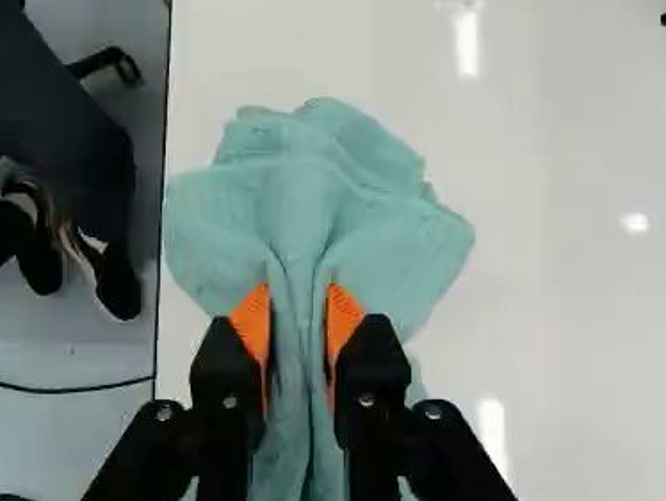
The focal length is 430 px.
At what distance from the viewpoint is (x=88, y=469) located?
988 millimetres

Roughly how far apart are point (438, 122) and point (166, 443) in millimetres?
328

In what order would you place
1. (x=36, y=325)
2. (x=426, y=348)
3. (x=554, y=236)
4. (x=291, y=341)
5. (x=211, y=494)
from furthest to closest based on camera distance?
(x=36, y=325)
(x=554, y=236)
(x=426, y=348)
(x=291, y=341)
(x=211, y=494)

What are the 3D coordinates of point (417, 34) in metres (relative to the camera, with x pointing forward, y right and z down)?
(0.374, 0.074, -0.190)

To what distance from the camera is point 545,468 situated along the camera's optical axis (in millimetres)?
344

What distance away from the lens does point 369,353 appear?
133 mm

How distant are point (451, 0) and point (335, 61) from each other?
12.2 centimetres

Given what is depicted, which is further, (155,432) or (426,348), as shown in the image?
(426,348)

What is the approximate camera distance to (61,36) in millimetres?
1086

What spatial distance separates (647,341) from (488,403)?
141 millimetres

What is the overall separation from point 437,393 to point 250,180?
0.238 m

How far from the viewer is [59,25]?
108.9 centimetres

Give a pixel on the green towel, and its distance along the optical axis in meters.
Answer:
[321,198], 0.180 meters

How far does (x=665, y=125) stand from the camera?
392 millimetres

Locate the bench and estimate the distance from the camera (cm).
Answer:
[597,409], 35.5 cm

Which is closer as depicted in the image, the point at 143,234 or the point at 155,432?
the point at 155,432

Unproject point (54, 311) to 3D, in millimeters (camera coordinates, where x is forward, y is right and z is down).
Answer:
(1011, -700, 153)

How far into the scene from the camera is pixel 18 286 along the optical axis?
100.8 cm

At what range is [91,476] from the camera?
98.8cm
